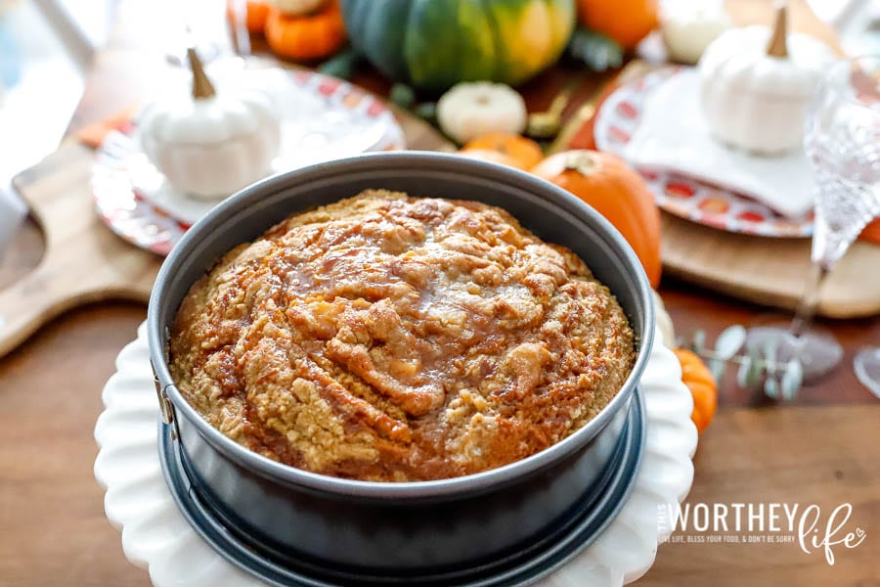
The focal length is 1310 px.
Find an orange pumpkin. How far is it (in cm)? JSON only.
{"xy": [611, 199], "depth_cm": 80.2}
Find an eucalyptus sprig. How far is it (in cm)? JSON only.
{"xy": [750, 362], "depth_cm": 77.6}
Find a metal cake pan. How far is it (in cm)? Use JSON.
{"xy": [425, 504], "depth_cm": 56.8}
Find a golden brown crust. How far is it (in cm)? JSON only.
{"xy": [398, 339], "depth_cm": 61.9}
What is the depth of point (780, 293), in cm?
82.3
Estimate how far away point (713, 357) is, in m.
0.788
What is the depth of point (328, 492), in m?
0.565
